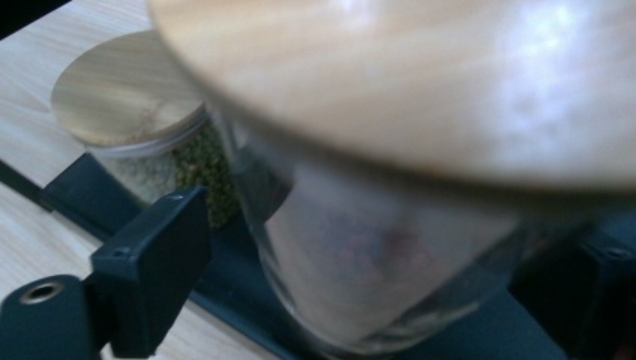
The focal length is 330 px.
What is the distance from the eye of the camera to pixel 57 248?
197 millimetres

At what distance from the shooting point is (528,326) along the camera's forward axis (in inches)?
6.27

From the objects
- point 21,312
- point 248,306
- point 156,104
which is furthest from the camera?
point 248,306

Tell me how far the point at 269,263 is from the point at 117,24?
1.021ft

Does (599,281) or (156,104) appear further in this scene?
(156,104)

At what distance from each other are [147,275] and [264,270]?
0.114 m

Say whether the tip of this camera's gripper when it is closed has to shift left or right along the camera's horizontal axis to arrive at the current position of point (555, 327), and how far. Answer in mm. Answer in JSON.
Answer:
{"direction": "right", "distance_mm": 45}

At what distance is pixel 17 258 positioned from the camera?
19.4cm

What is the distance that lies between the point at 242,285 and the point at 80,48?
0.292 m

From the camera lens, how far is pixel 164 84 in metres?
0.131

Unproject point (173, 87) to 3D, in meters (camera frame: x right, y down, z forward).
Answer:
(-0.058, -0.037, 0.130)

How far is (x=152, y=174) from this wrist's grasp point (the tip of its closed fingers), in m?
0.083

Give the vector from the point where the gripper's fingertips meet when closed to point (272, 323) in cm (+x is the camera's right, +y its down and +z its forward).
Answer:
(-3.1, 6.4, 4.7)

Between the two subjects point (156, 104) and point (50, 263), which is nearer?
point (156, 104)

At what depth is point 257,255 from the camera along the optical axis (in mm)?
180

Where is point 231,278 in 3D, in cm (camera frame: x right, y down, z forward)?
(-4.6, 5.3, 17.4)

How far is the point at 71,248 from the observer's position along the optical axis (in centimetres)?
19.7

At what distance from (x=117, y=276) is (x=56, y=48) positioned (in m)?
0.354

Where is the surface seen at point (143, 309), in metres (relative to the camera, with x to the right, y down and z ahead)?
(-0.034, 0.026, 0.064)

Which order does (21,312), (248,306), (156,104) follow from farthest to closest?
(248,306) > (156,104) > (21,312)

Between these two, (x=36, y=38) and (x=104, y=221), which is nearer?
(x=104, y=221)

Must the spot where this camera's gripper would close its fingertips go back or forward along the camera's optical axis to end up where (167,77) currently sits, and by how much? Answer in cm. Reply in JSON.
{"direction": "forward", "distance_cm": 2.1}

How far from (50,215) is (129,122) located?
0.473ft

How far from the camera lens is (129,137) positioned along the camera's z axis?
0.116 meters

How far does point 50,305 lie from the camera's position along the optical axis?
55 millimetres

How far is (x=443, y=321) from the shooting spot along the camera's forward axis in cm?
15.9

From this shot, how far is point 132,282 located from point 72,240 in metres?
0.180
